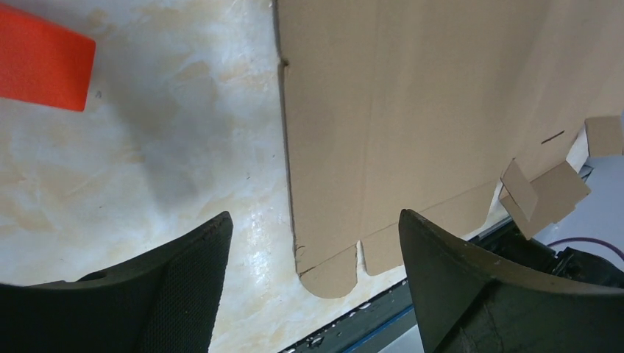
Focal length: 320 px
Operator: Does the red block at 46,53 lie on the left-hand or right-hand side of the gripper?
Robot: left
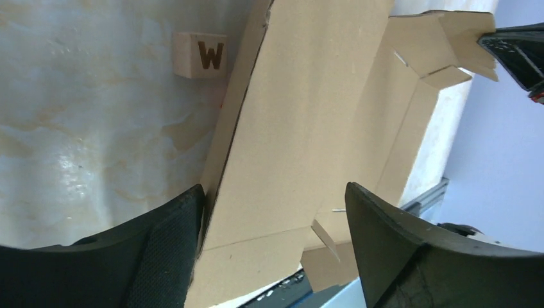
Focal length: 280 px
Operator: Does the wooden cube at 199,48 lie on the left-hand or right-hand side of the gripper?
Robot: left
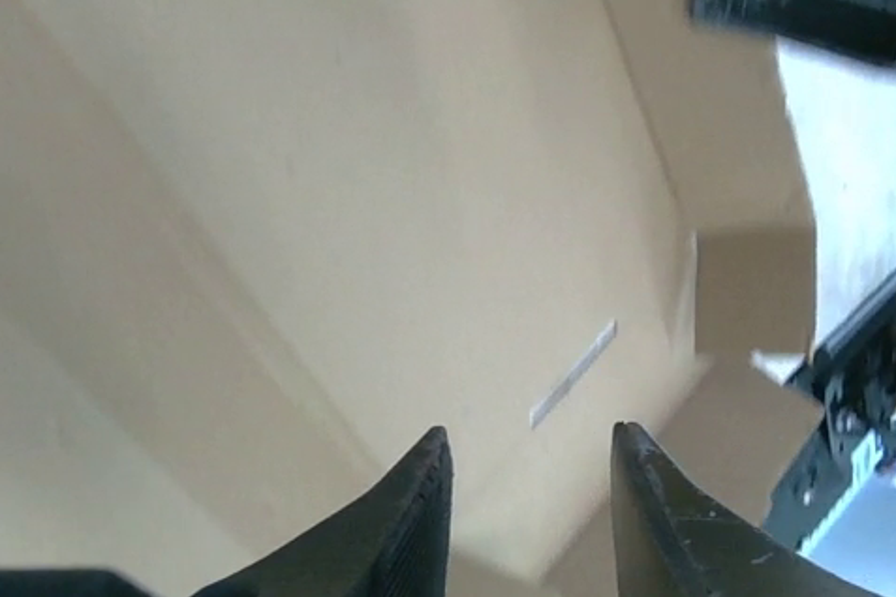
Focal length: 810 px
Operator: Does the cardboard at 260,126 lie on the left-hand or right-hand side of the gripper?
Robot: left
